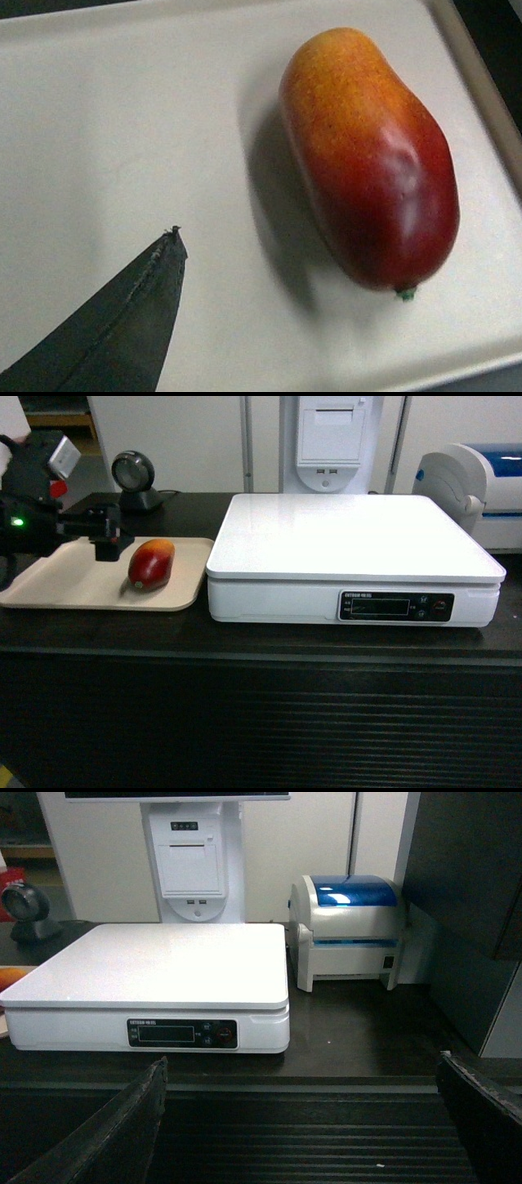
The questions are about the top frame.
fingertip distance (the mango at (368, 156)) (centimeters) ... 6.3
